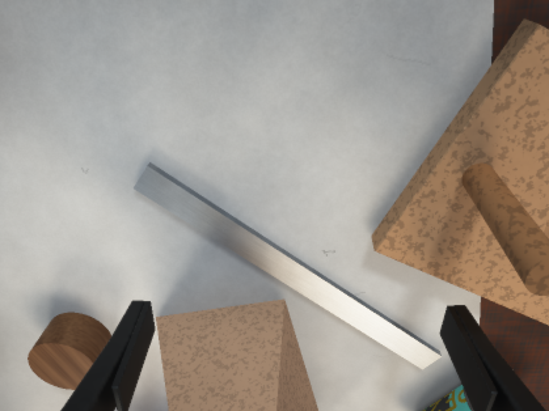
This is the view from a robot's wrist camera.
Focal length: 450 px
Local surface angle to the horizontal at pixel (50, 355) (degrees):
0°
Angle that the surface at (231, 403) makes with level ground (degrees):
90°
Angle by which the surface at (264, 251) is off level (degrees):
1°
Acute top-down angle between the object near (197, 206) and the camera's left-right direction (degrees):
37°
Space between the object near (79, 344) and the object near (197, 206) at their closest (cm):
8.4 cm
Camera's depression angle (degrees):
60°
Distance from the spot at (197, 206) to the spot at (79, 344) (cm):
9.5 cm
